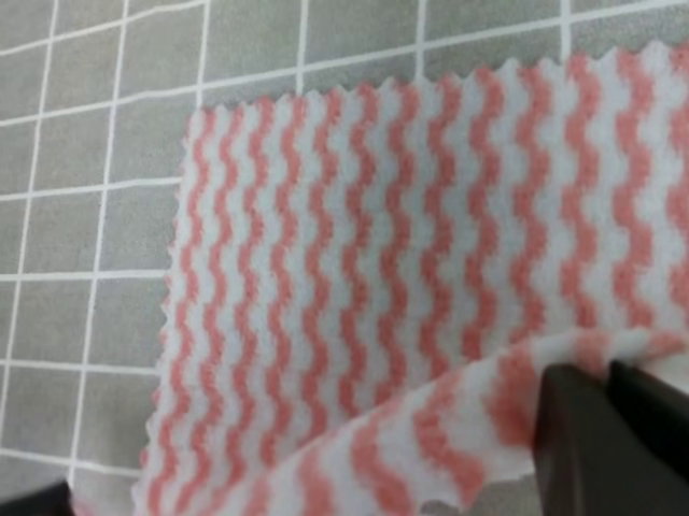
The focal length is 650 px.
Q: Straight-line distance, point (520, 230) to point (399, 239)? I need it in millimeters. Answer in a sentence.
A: The distance of point (520, 230) from point (399, 239) is about 38mm.
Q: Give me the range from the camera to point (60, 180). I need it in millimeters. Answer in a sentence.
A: From the viewpoint of this photo, point (60, 180) is 301mm away.
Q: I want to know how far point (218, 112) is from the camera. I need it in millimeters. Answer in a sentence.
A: The range from the camera to point (218, 112) is 263mm.
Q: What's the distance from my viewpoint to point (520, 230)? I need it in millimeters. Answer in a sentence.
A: Point (520, 230) lies at roughly 199mm from the camera.
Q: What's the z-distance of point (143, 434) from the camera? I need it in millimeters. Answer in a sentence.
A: Point (143, 434) appears at a camera distance of 257mm.
